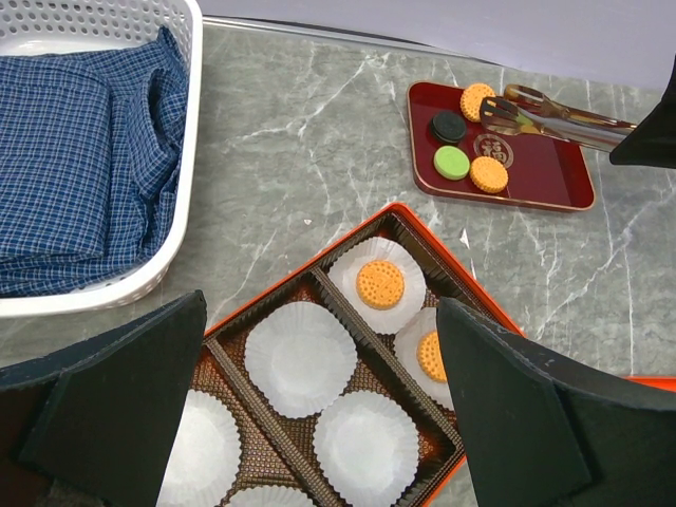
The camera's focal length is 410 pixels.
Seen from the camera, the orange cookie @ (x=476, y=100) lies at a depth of 52.1cm.
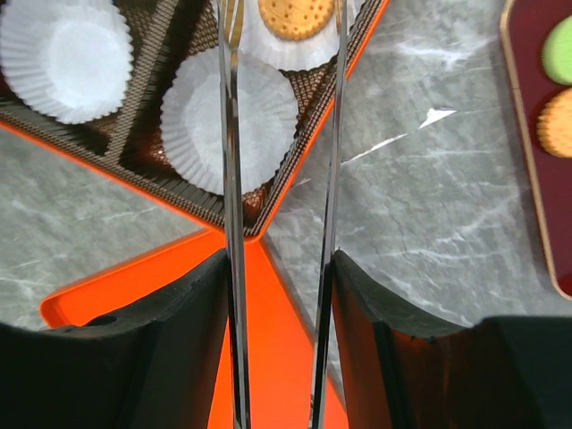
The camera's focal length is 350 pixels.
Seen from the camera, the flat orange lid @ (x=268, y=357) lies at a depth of 31.7cm.
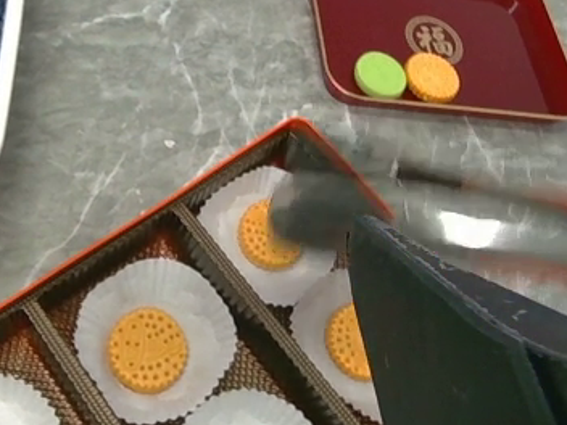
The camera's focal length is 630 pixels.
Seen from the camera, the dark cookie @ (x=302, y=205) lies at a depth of 27.7cm.
